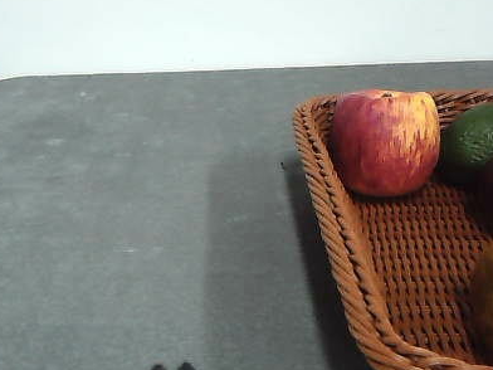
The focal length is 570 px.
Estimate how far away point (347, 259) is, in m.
0.25
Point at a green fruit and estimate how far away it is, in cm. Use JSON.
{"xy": [488, 128], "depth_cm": 37.0}
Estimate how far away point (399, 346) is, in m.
0.20
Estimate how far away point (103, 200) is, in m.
0.44
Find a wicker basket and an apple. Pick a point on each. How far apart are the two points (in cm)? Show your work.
Wicker basket: pixel (403, 254), depth ~ 33.9 cm
Apple: pixel (385, 130), depth ~ 35.8 cm
Gap across the image ~ 7.8 cm
Depth gap = 35.8 - 33.9 = 1.9 cm
Straight-line distance = sqrt(gap across the image**2 + depth gap**2) = sqrt(7.8**2 + 1.9**2) = 8.0 cm
